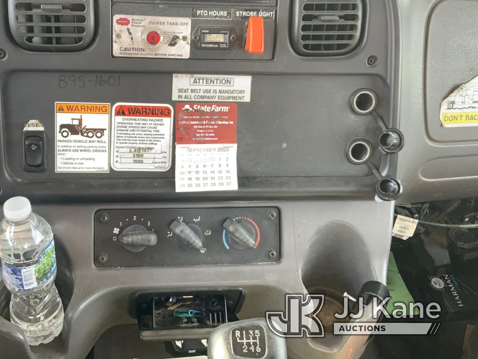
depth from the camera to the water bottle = 0.806 metres.
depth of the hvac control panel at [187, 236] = 0.893 metres.
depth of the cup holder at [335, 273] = 1.002 metres.
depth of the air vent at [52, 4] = 0.843 metres.
